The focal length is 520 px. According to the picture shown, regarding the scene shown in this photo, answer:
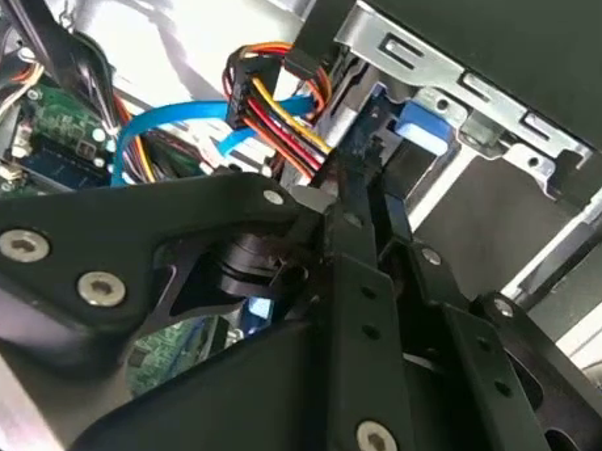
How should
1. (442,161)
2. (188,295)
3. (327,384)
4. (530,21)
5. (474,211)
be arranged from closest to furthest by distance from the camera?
1. (327,384)
2. (188,295)
3. (530,21)
4. (442,161)
5. (474,211)

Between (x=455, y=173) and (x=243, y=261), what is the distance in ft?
0.30

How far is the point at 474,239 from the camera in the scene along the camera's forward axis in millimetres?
249

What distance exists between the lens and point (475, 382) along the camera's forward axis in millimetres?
82

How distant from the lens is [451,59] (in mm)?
136

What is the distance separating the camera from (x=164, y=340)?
41.5cm

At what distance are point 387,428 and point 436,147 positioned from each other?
108mm

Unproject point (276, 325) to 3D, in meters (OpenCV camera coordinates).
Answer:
(-0.004, 0.016, 0.085)

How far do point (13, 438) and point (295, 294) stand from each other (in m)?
0.06

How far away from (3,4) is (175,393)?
0.578 feet

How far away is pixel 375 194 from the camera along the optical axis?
0.15 meters

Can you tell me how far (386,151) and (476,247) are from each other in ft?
0.32

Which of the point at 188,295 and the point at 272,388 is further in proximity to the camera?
the point at 188,295

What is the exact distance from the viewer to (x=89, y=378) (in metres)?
0.07

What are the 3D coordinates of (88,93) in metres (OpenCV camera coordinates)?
(-0.101, -0.063, 0.250)

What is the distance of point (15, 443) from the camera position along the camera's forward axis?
0.07 m

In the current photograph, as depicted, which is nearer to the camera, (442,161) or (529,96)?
(529,96)

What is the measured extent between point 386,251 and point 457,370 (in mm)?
47

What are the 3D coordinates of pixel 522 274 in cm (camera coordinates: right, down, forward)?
(7.6, 1.7, 17.5)

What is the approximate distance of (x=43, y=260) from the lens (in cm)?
7.1

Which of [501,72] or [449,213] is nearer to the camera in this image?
[501,72]

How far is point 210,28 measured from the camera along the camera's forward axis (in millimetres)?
302

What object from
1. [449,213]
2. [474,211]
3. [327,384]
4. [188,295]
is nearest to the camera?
[327,384]
